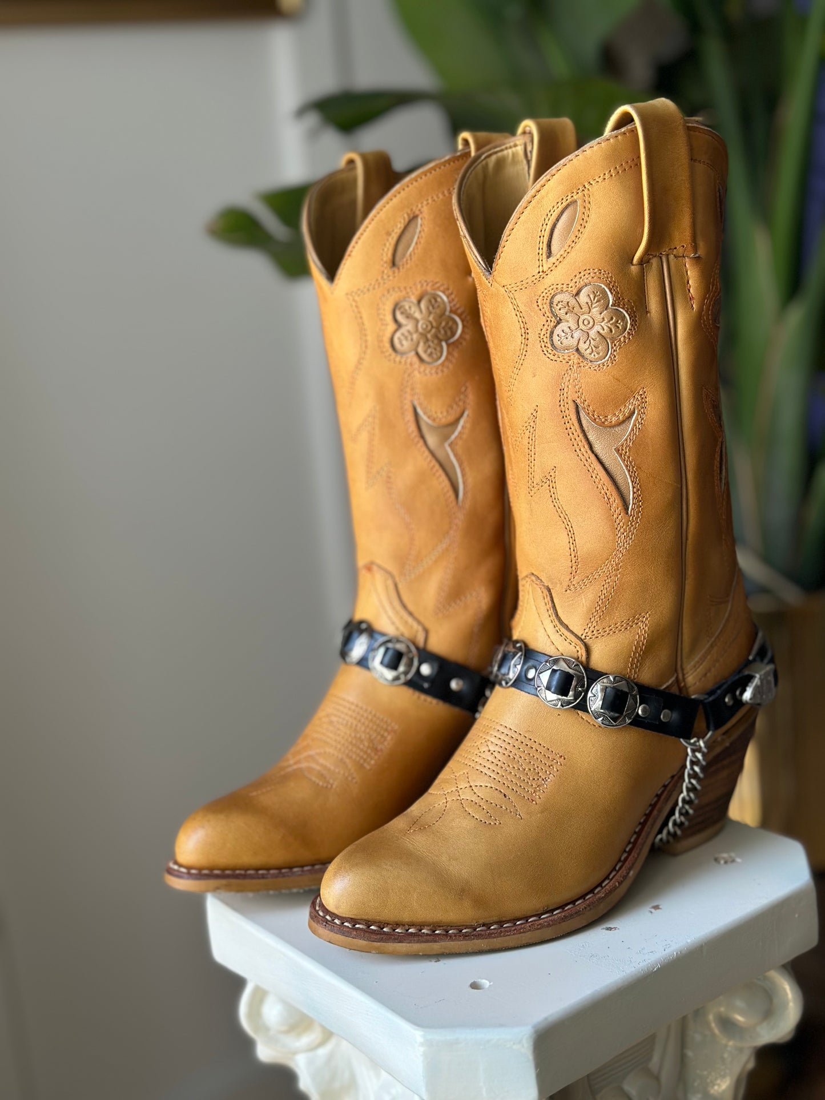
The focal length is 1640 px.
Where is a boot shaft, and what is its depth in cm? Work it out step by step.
Location: (615, 395)
Edge pixels: (611, 122), (646, 681)
Span in the image = √((646 - 611)² + (681 - 122)²) = 560 px
Actual span ≈ 25.7 cm
Distance = focal length · actual span / span in the image = 1640 · 25.7 / 560 = 75.3 cm
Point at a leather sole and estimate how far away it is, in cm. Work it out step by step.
Location: (573, 910)
Edge pixels: (339, 946), (735, 784)
Span in the image = √((735 - 339)² + (946 - 784)²) = 428 px
Actual span ≈ 19.3 cm
Distance = focal length · actual span / span in the image = 1640 · 19.3 / 428 = 74.0 cm
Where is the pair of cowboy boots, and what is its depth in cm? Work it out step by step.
Location: (563, 542)
Edge pixels: (458, 945), (570, 127)
Span in the image = √((570 - 458)² + (945 - 127)²) = 826 px
Actual span ≈ 38.9 cm
Distance = focal length · actual span / span in the image = 1640 · 38.9 / 826 = 77.2 cm
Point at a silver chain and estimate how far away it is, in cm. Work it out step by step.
Location: (687, 791)
Edge pixels: (662, 847), (708, 734)
Span in the image = √((708 - 662)² + (847 - 734)²) = 122 px
Actual span ≈ 5.9 cm
Distance = focal length · actual span / span in the image = 1640 · 5.9 / 122 = 79.3 cm
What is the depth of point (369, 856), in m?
0.733
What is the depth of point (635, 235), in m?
0.729
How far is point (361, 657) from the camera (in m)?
0.848
